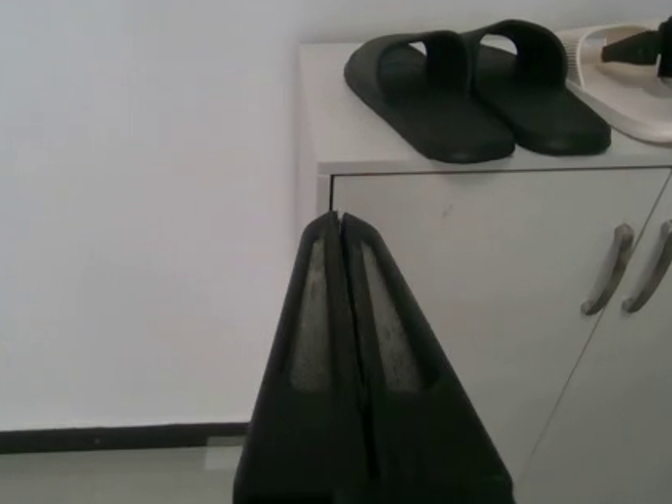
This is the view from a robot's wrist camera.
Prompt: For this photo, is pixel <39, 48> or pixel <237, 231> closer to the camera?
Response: Pixel <39, 48>.

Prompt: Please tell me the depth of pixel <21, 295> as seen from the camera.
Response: 26.2 in.

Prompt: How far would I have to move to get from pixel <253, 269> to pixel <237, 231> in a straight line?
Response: 2.5 in.

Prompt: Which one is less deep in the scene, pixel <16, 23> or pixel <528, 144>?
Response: Pixel <528, 144>.

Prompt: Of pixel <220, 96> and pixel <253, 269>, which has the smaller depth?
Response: Pixel <220, 96>.

